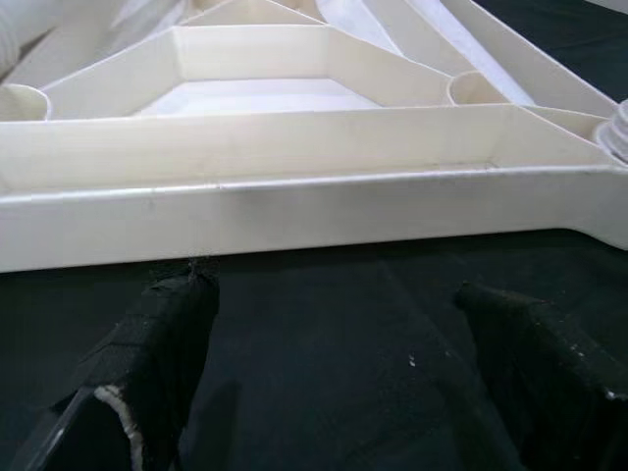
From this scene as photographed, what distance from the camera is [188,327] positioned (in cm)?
7.5

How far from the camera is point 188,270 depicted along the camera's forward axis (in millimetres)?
100

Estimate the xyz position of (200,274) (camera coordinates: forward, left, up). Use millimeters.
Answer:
(97, 28, -10)

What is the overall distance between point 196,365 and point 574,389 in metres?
0.07

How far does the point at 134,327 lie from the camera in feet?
0.21

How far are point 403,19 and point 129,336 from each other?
193mm

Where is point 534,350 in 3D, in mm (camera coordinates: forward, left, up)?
(68, -37, -20)

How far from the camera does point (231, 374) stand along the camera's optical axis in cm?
7.9

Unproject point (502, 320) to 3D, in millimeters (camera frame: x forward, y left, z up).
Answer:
(77, -36, -17)

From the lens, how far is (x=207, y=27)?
163mm

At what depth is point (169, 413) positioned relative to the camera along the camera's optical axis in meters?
0.07

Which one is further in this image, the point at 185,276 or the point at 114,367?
the point at 185,276

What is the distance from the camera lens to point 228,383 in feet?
0.25

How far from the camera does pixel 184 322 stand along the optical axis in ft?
0.24

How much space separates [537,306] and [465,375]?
0.064 ft

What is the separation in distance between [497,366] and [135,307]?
0.07m

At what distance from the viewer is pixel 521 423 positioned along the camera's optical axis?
72mm

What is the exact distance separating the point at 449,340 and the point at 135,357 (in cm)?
6.2

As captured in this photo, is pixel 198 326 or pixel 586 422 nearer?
pixel 586 422
